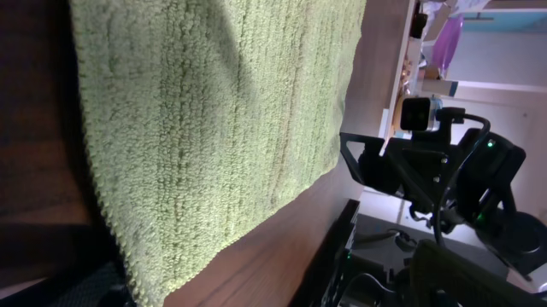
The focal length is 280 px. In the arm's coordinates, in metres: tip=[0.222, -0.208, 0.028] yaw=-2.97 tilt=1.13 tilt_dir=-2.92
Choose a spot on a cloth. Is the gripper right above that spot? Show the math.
Cloth: pixel (215, 75)
Where the gripper would land: (183, 220)
Gap right in the image ≈ 0.028 m
Gap up in the image ≈ 0.053 m
Image right, in the arm's axes = (cos(yaw), sin(yaw)) = (cos(-2.97), sin(-2.97)) = (-0.985, -0.171)
Image up, in the arm's axes = (-sin(yaw), cos(yaw)) = (0.171, -0.985)
Move = gap right × image right + gap up × image up = 0.028 × (-0.985, -0.171) + 0.053 × (0.171, -0.985) = (-0.019, -0.057) m
New position = tip + move = (0.222, -0.208) + (-0.019, -0.057) = (0.203, -0.265) m
Distance to move = √((-0.019)² + (-0.057)²) = 0.060 m
Lined up (within 0.02 m)? 0.060 ≥ 0.02, so no
